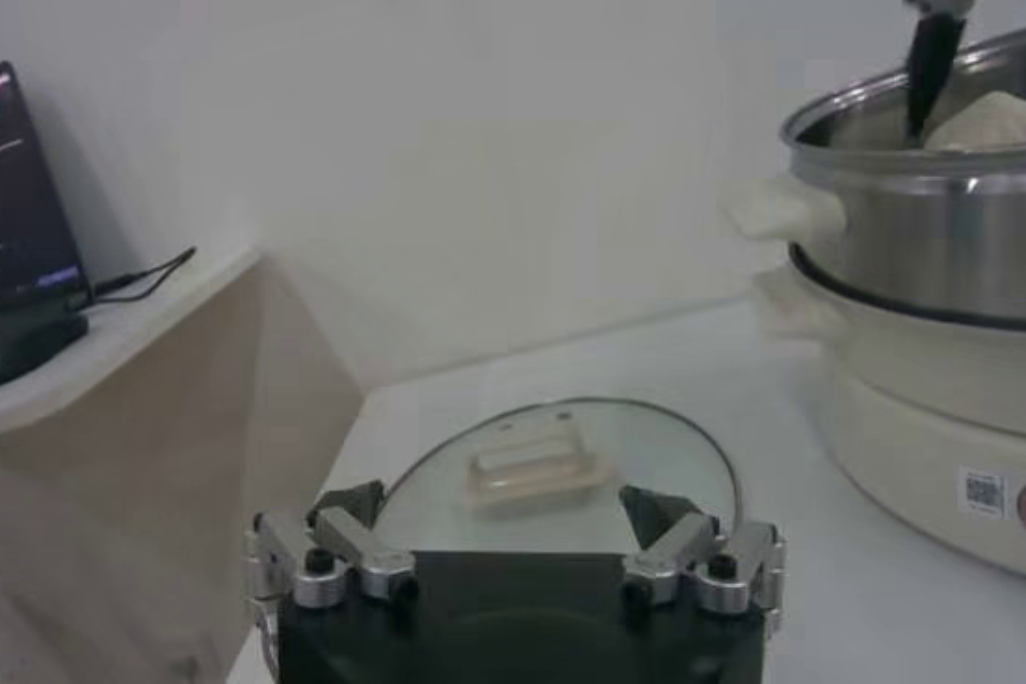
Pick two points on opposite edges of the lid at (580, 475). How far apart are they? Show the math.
Actual size ≈ 27.2 cm
Endpoints: (408, 472), (735, 478)
Apparent size = √((735 − 408)² + (478 − 472)²) = 327 px
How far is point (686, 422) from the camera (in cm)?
49.5
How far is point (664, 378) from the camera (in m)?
0.565
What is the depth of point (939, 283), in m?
0.265
